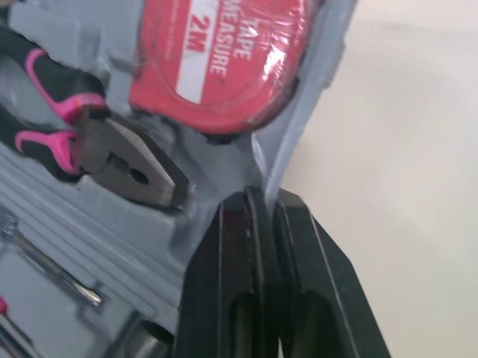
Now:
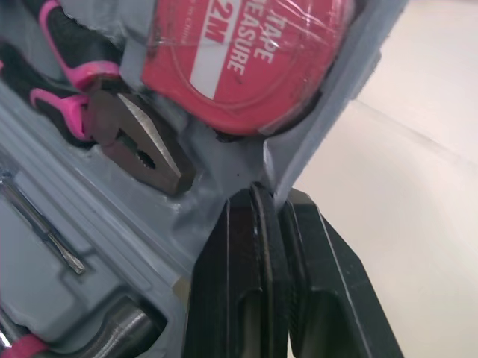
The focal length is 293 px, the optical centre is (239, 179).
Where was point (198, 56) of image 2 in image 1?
moved
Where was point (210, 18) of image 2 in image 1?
moved
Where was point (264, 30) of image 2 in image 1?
moved
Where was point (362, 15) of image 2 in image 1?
moved
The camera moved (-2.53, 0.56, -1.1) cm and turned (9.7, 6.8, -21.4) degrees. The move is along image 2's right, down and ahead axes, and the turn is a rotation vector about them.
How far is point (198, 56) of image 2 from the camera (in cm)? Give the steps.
Same point in image 1: it moved, so can't triangulate
Estimated depth ≈ 7.8 cm
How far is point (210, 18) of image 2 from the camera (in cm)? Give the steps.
Same point in image 1: it moved, so can't triangulate
Estimated depth ≈ 7.3 cm
